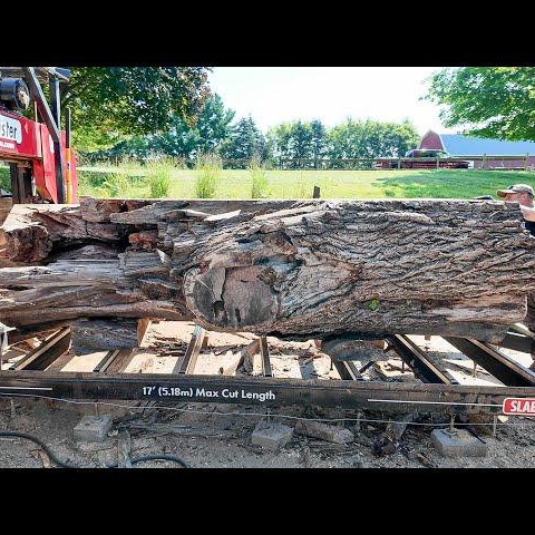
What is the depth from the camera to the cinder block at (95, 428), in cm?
331.6
